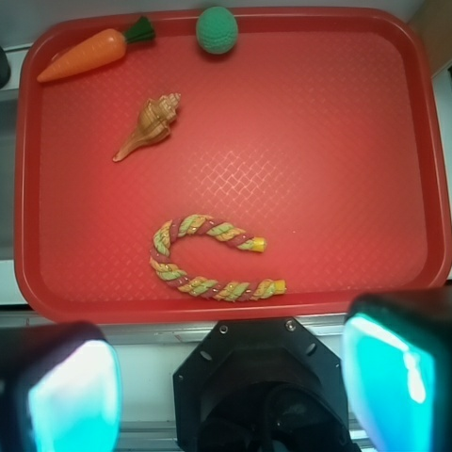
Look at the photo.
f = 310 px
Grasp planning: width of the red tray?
24.9 centimetres
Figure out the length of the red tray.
39.6 centimetres
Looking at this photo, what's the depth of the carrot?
27.9 centimetres
